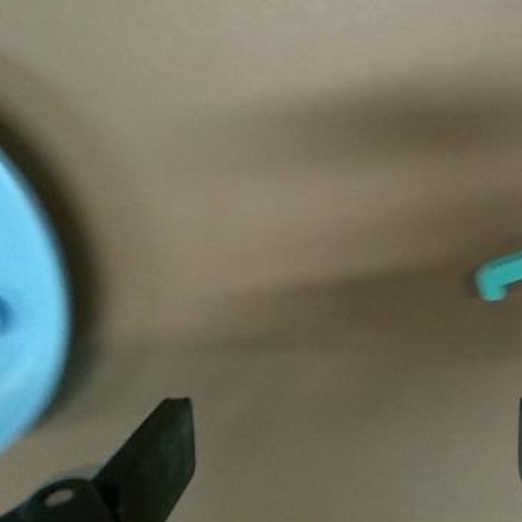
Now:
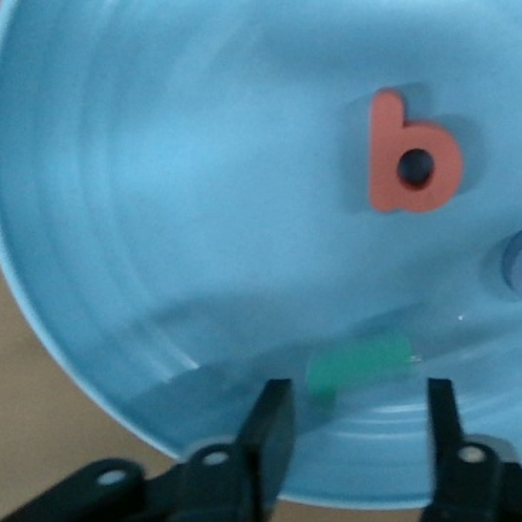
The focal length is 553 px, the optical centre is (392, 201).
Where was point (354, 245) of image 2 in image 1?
out of view
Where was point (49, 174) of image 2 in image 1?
out of view
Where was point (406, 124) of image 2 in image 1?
out of view
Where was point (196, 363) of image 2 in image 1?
out of view
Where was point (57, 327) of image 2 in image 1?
out of view
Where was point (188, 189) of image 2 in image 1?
out of view
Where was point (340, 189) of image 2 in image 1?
out of view
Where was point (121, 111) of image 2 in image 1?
out of view
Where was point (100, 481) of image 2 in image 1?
on the gripper
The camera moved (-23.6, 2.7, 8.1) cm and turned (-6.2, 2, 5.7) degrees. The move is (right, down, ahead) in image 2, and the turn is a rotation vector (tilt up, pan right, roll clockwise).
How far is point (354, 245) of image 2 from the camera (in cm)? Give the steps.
Match in image 1: out of view, so can't triangulate
Depth by eye: about 15.9 cm
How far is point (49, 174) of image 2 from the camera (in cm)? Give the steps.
Match in image 1: out of view, so can't triangulate
Depth by eye: about 13.5 cm
